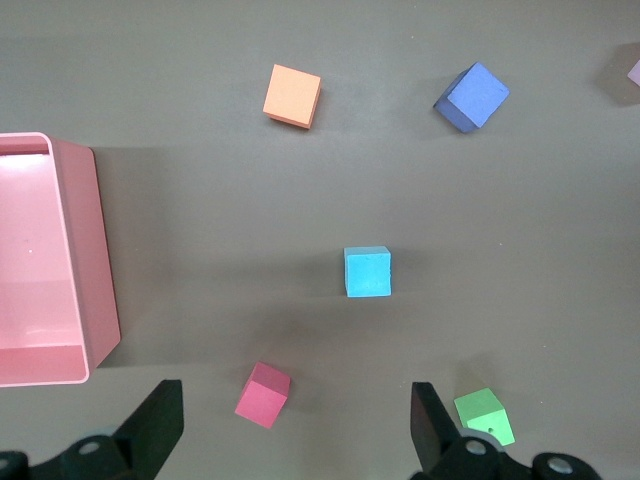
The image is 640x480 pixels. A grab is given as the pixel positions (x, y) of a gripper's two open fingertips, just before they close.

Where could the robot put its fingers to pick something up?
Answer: [[239, 382], [286, 403]]

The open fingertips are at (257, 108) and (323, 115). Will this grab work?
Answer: Yes

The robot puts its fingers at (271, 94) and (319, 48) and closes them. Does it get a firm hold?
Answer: No

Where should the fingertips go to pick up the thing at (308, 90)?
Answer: [[263, 91], [322, 108]]

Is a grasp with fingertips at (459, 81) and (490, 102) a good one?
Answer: No

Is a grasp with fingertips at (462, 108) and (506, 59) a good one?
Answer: No

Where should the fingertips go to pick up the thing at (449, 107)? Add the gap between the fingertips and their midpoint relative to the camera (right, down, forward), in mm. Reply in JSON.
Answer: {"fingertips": [[447, 78], [490, 119]], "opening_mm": 81, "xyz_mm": [195, -194, 516]}

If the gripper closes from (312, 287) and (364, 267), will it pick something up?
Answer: No

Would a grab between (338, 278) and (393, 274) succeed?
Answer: Yes

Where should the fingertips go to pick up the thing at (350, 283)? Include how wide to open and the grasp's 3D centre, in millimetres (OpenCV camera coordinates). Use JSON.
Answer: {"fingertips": [[338, 270], [393, 268]], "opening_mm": 79, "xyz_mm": [61, 36, 555]}

